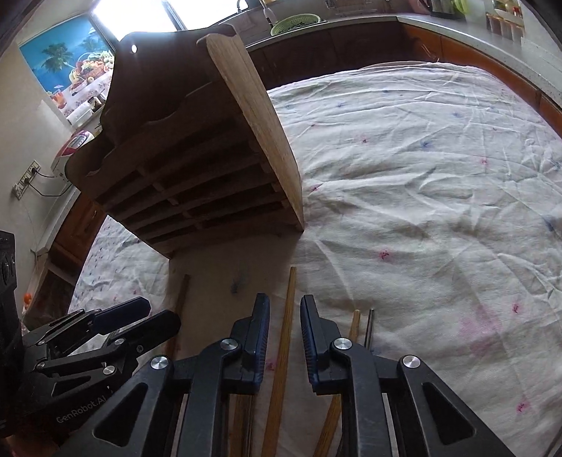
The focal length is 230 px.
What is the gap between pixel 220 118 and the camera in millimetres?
97

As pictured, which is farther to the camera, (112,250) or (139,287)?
(112,250)

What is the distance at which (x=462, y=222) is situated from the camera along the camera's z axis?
0.386ft

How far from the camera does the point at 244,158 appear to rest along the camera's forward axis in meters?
0.12

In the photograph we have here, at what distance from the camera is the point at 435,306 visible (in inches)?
3.93

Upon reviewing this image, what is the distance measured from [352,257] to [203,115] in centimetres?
11.7

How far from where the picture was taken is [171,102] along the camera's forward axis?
108 mm

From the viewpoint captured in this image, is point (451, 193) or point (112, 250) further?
point (112, 250)

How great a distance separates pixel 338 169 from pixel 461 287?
0.442ft

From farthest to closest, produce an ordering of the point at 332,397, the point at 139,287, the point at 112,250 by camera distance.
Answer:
the point at 112,250 > the point at 139,287 > the point at 332,397

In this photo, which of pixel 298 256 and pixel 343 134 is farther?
pixel 343 134

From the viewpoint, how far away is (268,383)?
11.0cm

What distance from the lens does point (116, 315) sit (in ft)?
0.45

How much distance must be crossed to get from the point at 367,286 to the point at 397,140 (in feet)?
0.47

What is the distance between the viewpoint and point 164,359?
63mm

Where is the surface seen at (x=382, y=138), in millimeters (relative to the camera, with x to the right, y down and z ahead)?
(96, -86, 191)

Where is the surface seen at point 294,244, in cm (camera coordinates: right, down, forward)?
(0.9, 1.1, 16.1)

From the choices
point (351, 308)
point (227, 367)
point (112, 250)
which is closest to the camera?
point (227, 367)

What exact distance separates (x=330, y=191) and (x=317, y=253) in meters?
0.06

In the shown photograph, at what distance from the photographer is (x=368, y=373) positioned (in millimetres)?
59

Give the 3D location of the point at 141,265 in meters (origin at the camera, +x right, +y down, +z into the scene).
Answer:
(-0.157, 0.039, 0.220)

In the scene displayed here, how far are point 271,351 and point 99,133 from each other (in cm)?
21.5
